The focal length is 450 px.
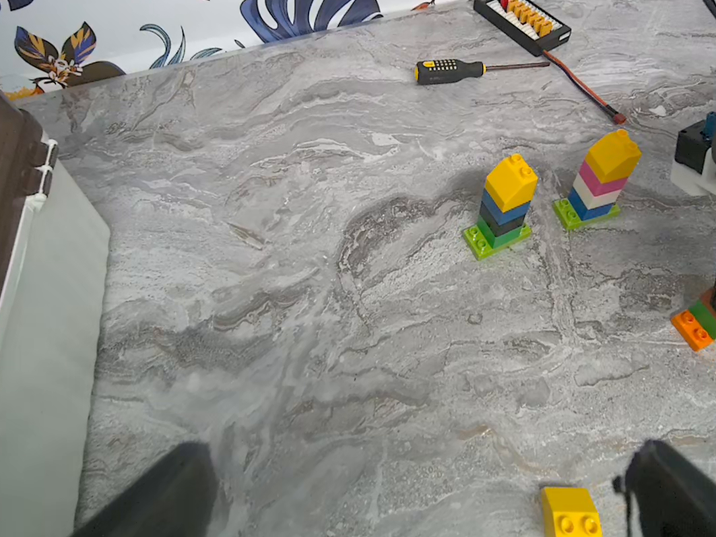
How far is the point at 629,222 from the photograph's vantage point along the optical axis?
44.5 centimetres

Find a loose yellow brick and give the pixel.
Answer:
(570, 515)

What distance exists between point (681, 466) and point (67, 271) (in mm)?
431

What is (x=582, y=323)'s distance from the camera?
15.75 inches

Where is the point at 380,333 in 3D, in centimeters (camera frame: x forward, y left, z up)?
(42.0, -2.3, -5.3)

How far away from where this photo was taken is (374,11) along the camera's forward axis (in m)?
0.68

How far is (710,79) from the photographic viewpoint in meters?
0.54

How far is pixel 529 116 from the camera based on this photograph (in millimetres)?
531

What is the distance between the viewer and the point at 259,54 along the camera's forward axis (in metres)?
0.63

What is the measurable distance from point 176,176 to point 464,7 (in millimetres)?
483

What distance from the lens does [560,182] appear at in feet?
1.57

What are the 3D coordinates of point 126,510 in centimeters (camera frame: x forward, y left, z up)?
(8.4, 3.6, -3.6)

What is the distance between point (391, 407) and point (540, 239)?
0.22 metres

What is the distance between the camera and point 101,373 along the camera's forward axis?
1.414 feet

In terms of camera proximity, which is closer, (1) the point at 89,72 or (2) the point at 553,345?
(2) the point at 553,345

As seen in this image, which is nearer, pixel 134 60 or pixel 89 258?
pixel 89 258

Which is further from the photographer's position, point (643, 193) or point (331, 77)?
point (331, 77)

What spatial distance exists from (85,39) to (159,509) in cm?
69.0
